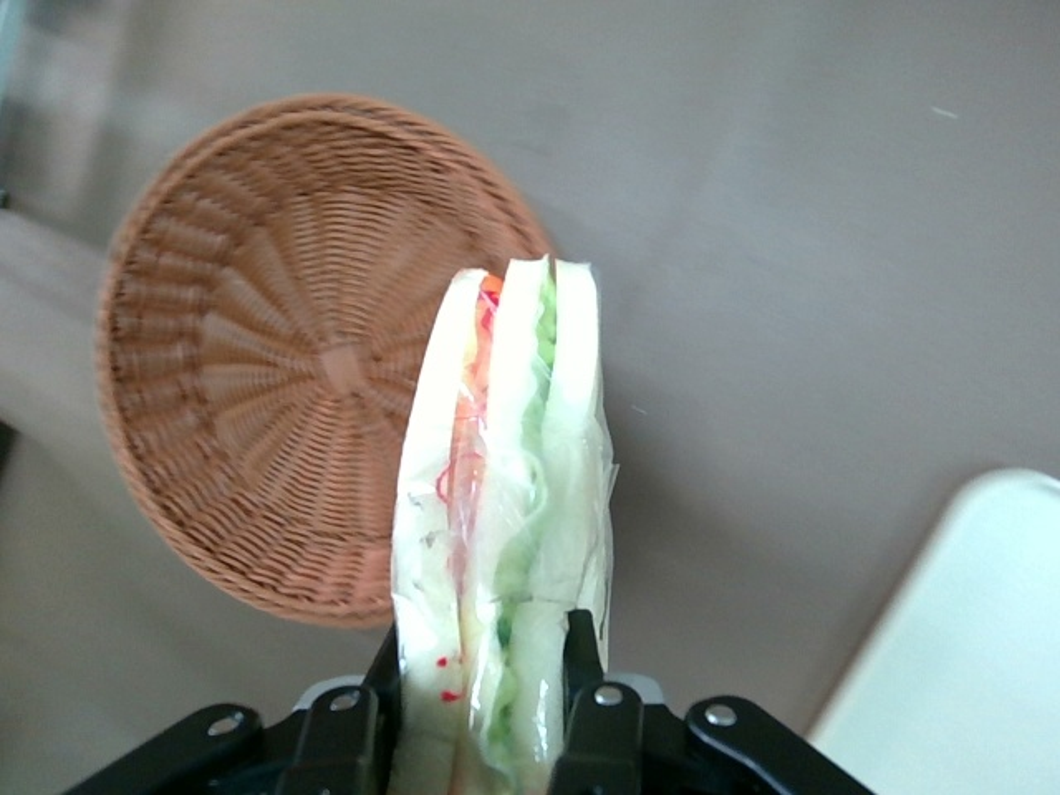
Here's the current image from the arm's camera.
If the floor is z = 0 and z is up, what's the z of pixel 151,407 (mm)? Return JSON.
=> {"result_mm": 38}
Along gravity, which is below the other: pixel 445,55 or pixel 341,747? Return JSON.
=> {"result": "pixel 445,55"}
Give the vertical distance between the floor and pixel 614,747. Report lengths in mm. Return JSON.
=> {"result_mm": 296}
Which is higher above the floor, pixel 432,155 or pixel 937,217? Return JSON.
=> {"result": "pixel 432,155"}
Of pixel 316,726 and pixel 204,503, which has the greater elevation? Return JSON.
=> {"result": "pixel 316,726"}
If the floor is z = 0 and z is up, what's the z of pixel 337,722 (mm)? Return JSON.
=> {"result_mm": 297}
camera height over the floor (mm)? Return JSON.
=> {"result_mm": 380}
